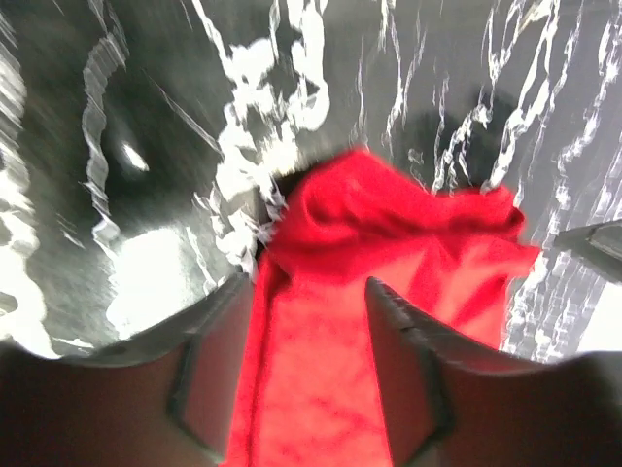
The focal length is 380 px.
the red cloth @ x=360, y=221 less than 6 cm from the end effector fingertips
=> no
